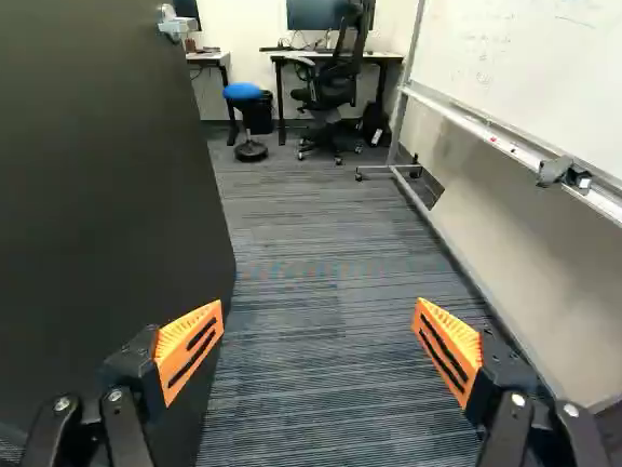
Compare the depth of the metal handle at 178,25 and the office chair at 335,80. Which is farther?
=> the office chair
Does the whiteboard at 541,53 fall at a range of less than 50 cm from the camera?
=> no
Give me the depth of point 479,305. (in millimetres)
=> approximately 1210 mm
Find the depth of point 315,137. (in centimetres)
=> approximately 285.0 cm
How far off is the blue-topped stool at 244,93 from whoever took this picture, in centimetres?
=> approximately 215.1 cm
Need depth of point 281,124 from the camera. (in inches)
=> approximately 116.6 in
